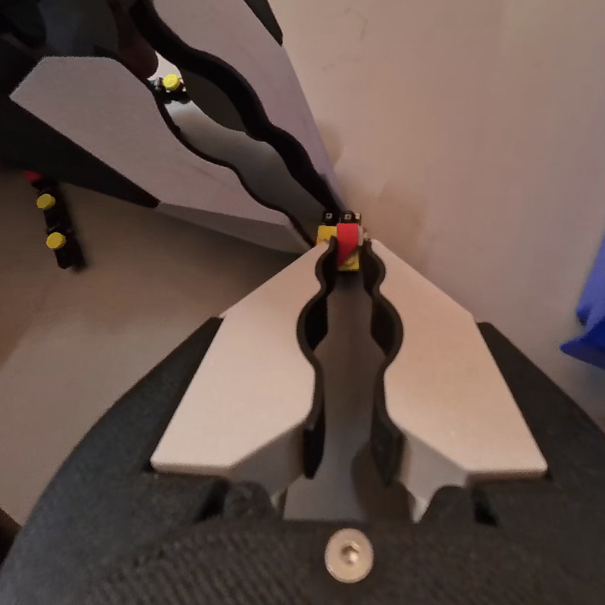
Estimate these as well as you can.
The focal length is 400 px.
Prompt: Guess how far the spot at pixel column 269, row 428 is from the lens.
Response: 7.2 centimeters

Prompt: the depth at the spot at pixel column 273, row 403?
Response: 7.7 centimeters

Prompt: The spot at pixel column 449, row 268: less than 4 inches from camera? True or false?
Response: false

